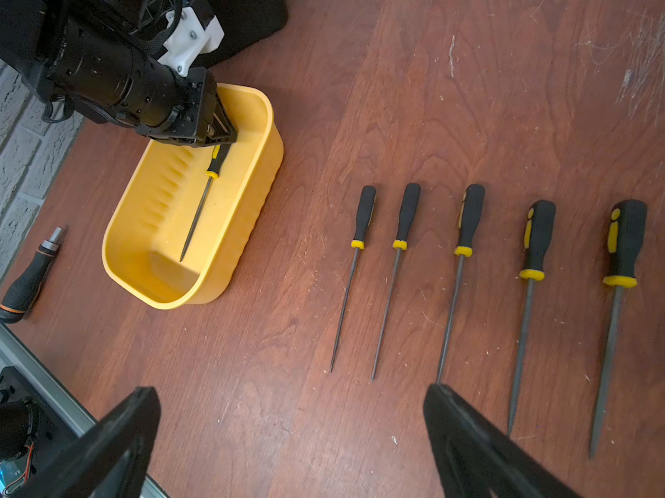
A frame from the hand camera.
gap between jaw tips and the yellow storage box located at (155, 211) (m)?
0.355 m.

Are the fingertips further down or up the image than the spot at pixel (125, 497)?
Up.

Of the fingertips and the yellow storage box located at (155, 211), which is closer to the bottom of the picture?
The fingertips.

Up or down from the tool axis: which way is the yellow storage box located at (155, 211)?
Down.

